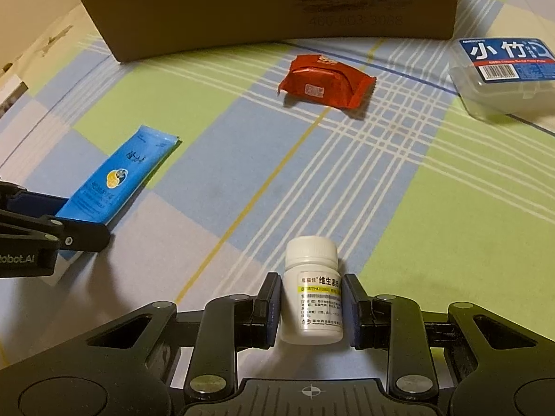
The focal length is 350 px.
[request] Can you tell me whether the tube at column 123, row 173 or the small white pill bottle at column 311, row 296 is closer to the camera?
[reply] the small white pill bottle
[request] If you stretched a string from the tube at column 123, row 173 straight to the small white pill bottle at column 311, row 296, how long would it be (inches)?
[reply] 6.9 in
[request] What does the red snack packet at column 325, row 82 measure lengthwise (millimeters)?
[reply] 59 mm
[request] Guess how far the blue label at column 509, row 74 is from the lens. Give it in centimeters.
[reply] 19.8 cm
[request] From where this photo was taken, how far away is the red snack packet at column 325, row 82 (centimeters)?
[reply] 23.5 cm
